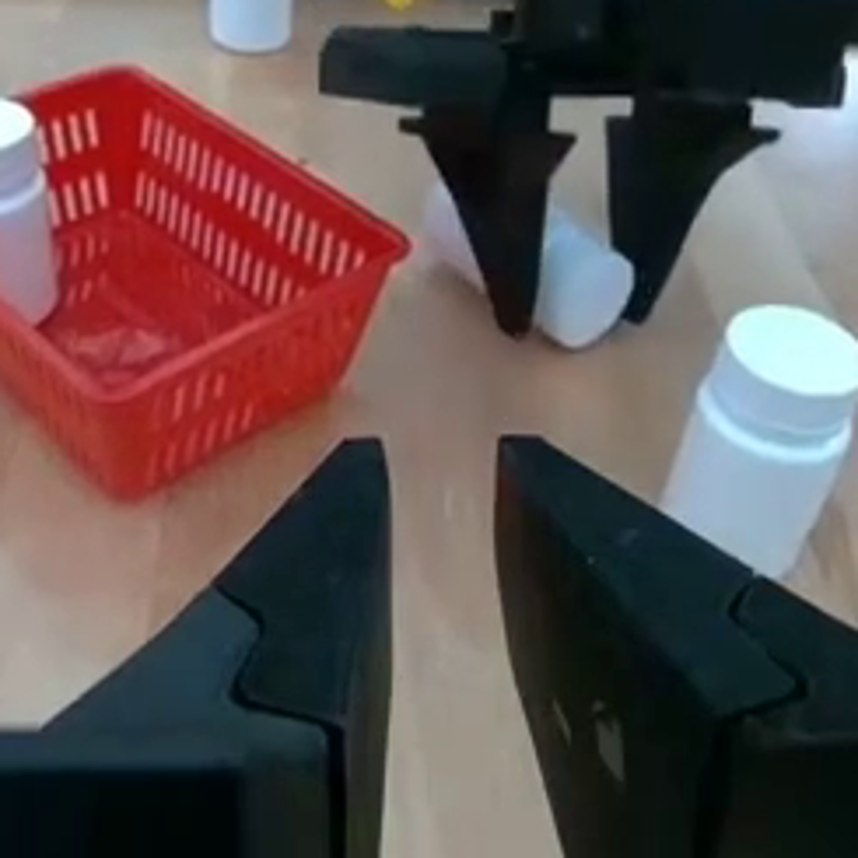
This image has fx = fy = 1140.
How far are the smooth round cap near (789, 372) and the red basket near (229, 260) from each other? 19.5 cm
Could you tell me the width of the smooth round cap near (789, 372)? Roughly 3.4 cm.
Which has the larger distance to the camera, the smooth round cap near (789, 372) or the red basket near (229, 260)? That's the red basket.
